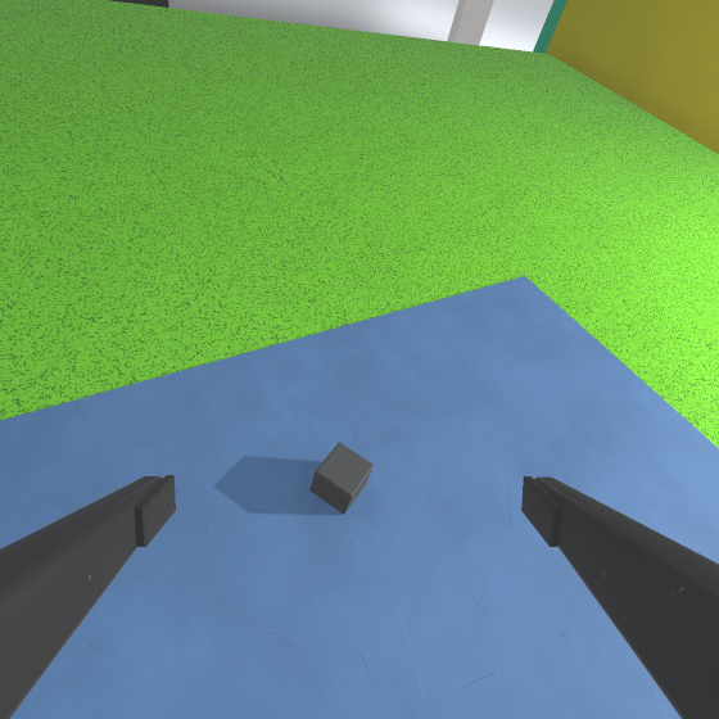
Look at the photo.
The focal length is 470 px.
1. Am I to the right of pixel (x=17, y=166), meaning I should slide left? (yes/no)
Yes
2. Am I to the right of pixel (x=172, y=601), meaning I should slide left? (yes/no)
Yes
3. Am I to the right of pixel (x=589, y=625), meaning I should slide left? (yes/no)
No
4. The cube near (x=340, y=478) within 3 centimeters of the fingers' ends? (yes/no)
No
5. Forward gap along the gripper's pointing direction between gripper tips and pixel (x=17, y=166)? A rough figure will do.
Close to 23 centimeters.
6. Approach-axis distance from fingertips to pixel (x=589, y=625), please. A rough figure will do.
Pixel (x=589, y=625) is 5 centimeters ahead.
